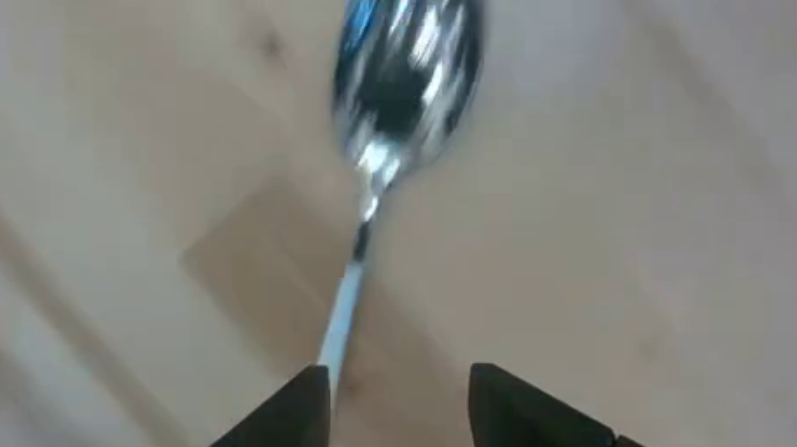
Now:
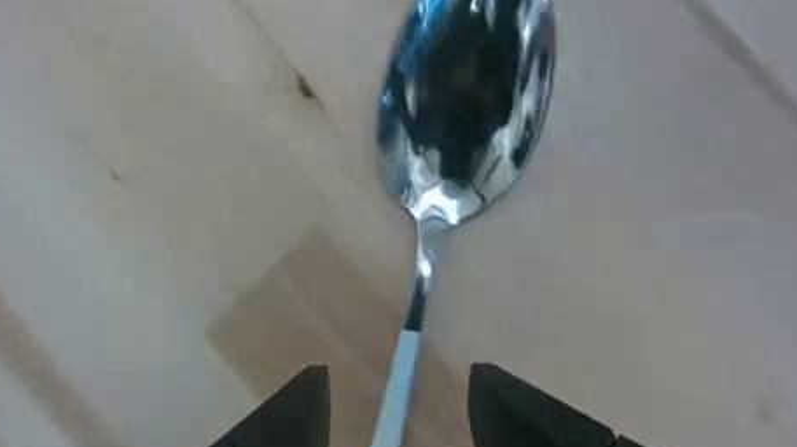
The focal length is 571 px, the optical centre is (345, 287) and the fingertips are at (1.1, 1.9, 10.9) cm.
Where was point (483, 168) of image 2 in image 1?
[420, 128]
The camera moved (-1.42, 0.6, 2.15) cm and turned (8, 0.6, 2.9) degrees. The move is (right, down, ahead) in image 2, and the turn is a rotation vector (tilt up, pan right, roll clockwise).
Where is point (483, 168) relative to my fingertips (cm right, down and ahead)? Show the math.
Same point in image 1: (420, 128)
Lens distortion: small
Without the rotation = (420, 128) rotated by (-8, -0.6, -2.9) degrees = (406, 208)
Disparity in x = 406 - 483 = -77 px
Pixels from centre = 406 - 345 = 61 px
Depth = (focal length × move right - pixels from centre × move ahead) / disparity = (571 × (-1.42) - 61 × 2.15) / (-77) = (-810.82 - 131.15) / (-77) = -941.97 / (-77) = 12.2 cm
Right of the camera = (x - centre x) × depth / focal length = (483 - 345) × 12.2 / 571 = 2.9 cm
Down from the camera = (y - centre y) × depth / focal length = (168 - 287) × 12.2 / 571 = -2.5 cm
From the fingertips = (right, down, depth) - fingertips = (2.9, -2.5, 12.2) - (1.1, 1.9, 10.9) = (1.8, -4.4, 1.3) cm
If I closed now, would that point be between the fingertips? no
